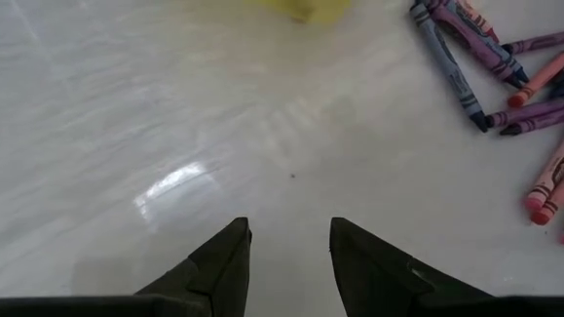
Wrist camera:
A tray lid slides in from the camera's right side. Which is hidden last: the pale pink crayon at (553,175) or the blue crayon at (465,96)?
the blue crayon

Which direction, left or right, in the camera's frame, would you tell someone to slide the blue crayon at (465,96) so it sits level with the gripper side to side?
left

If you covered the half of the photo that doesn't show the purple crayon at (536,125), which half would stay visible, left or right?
right

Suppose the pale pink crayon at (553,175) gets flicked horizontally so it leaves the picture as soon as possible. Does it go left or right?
right

